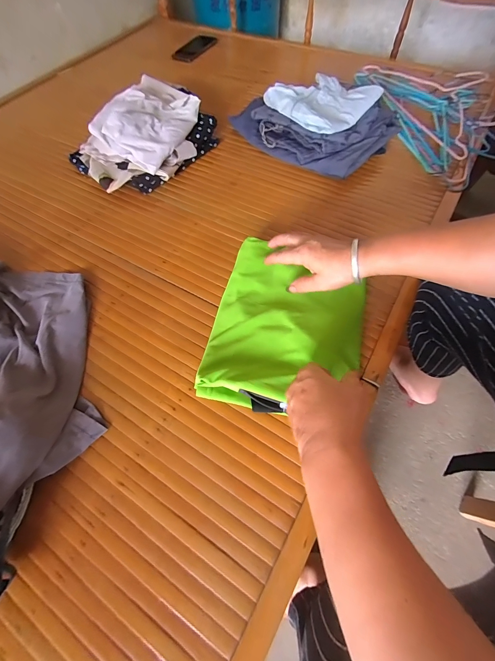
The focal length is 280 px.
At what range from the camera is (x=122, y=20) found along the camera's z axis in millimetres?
988

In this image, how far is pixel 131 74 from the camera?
82.5 centimetres

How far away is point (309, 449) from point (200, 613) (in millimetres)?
220

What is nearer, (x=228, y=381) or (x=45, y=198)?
(x=228, y=381)

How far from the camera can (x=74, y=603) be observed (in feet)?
0.957

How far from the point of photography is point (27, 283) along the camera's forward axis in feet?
1.554

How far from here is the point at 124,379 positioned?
1.301 ft

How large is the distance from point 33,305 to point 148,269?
0.607 ft

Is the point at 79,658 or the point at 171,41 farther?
the point at 171,41

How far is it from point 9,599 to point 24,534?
5.5cm

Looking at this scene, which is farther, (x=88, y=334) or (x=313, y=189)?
(x=313, y=189)

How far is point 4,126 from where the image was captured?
0.708 metres

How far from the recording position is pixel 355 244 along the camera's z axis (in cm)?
34.8

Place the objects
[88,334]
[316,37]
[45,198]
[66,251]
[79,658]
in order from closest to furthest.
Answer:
[79,658], [88,334], [66,251], [45,198], [316,37]

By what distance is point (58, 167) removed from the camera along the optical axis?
631mm

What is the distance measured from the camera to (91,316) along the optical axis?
1.458 feet

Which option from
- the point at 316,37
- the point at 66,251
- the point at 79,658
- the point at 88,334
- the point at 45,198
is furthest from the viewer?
the point at 316,37

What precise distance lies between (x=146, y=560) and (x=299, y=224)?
1.729 ft

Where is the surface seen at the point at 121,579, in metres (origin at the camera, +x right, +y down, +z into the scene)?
(-0.132, 0.261, 0.299)

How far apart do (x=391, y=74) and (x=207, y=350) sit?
2.877 feet

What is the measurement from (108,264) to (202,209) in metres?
0.204

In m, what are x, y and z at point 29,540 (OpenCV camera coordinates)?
(-0.241, 0.232, 0.315)

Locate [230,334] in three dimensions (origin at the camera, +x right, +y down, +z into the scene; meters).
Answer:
(-0.023, 0.006, 0.394)
